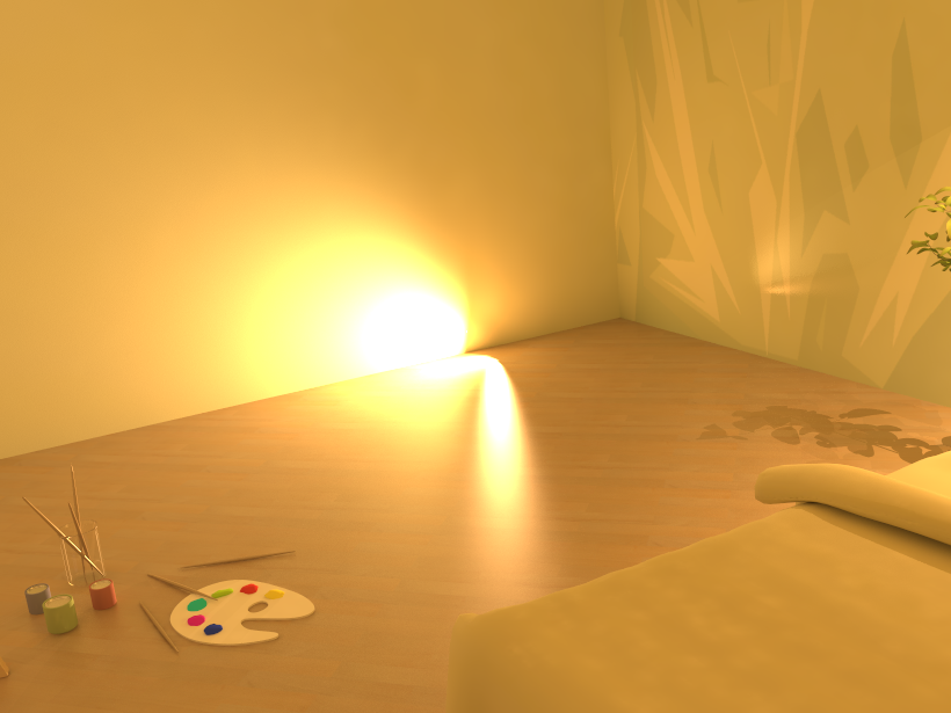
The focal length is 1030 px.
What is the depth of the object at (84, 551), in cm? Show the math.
Endpoints: (73, 514), (89, 585)
Physical size ≈ 19.8 cm
Size in the image = √((89 - 73)² + (585 - 514)²) = 73 px
Depth = focal length · physical size / size in the image = 1030 · 19.8 / 73 = 279.4 cm
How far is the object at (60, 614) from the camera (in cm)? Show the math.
Endpoints: (56, 595), (64, 633)
Physical size ≈ 9.8 cm
Size in the image = √((64 - 56)² + (633 - 595)²) = 39 px
Depth = focal length · physical size / size in the image = 1030 · 9.8 / 39 = 258.8 cm
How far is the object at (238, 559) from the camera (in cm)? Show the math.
Endpoints: (181, 568), (294, 552)
Physical size ≈ 32.0 cm
Size in the image = √((294 - 181)² + (568 - 552)²) = 114 px
Depth = focal length · physical size / size in the image = 1030 · 32.0 / 114 = 289.1 cm
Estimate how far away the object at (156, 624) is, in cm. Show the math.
Endpoints: (140, 602), (178, 652)
Physical size ≈ 15.5 cm
Size in the image = √((178 - 140)² + (652 - 602)²) = 63 px
Depth = focal length · physical size / size in the image = 1030 · 15.5 / 63 = 253.4 cm
